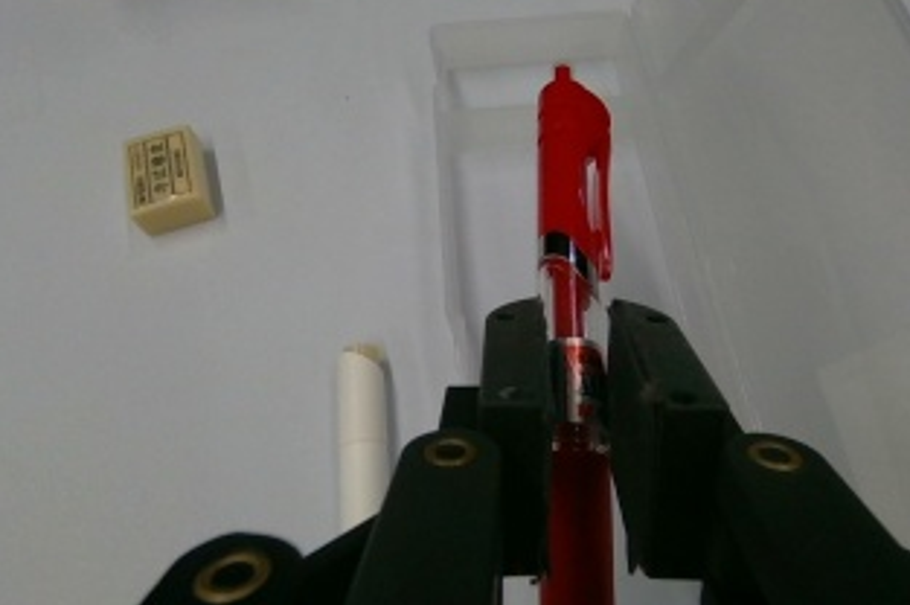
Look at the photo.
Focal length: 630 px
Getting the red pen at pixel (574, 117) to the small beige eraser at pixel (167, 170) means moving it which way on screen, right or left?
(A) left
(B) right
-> A
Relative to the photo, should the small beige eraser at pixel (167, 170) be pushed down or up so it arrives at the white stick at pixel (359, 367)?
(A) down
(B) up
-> A
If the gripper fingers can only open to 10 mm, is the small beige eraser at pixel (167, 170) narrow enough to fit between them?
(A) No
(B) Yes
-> A
